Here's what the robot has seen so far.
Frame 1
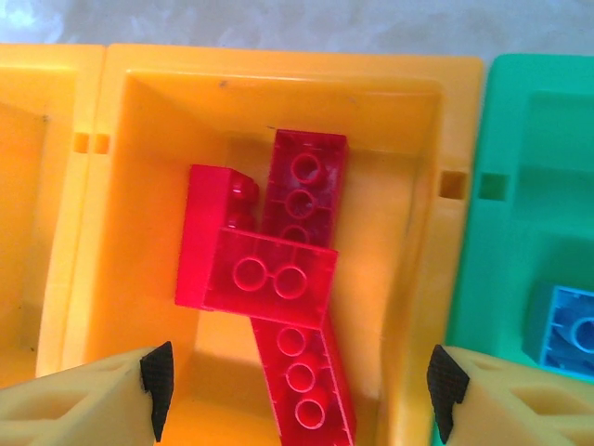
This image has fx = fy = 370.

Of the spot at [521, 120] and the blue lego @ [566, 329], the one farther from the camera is the blue lego @ [566, 329].
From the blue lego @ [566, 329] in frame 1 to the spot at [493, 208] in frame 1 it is 3.2 in.
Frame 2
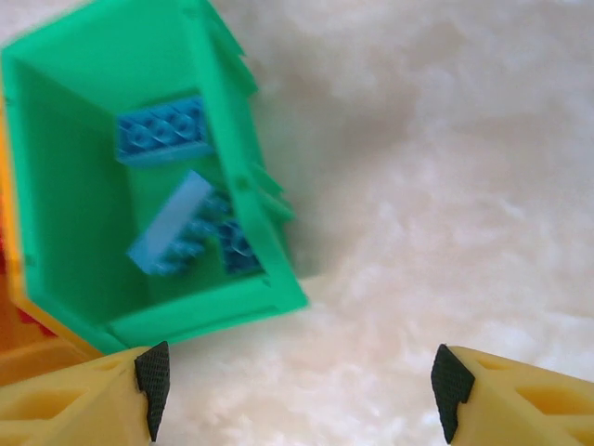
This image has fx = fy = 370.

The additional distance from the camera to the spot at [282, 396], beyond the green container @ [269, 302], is 1.1 in.
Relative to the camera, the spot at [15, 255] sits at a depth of 6.9 in.
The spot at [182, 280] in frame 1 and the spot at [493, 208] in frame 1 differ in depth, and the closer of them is the spot at [493, 208] in frame 1.
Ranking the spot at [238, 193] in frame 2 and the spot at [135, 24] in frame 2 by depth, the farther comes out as the spot at [135, 24] in frame 2.
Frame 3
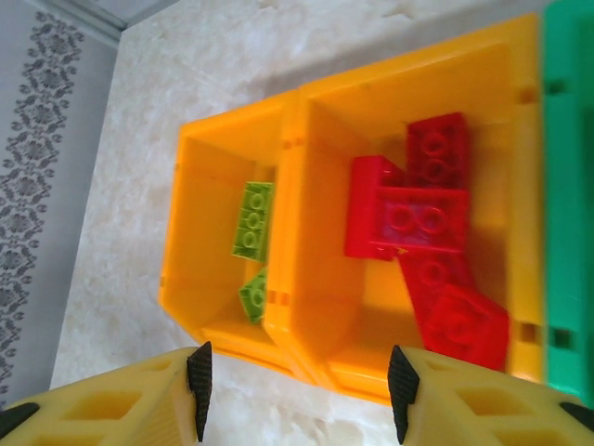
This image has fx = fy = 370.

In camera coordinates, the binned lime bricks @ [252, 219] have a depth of 12.1 in.
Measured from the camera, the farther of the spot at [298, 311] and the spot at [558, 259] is the spot at [298, 311].
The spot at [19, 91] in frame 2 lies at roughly 7.6 in from the camera.
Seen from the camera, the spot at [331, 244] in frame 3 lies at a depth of 8.7 in.
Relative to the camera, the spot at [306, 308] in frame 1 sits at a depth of 5.7 in.
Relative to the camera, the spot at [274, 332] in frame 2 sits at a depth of 8.6 in.
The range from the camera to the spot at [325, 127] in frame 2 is 8.9 in.
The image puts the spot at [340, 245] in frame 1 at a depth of 7.0 in.
